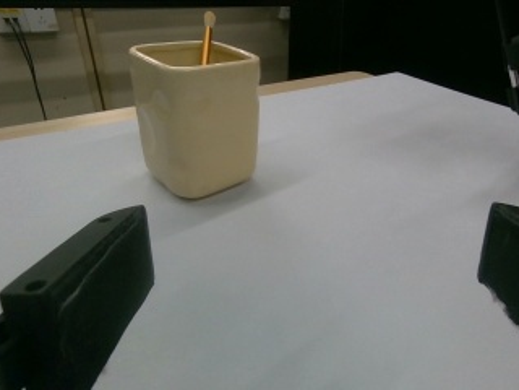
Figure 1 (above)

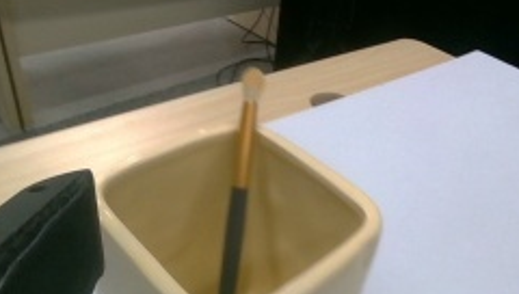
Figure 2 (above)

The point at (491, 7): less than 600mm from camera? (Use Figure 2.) No.
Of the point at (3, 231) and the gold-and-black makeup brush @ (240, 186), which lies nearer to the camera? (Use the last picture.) The point at (3, 231).
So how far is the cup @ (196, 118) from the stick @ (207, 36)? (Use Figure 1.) 98mm.
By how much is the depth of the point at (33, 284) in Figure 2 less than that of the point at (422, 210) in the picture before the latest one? 236mm.
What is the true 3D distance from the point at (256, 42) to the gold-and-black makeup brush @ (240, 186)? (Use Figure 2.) 1955mm.
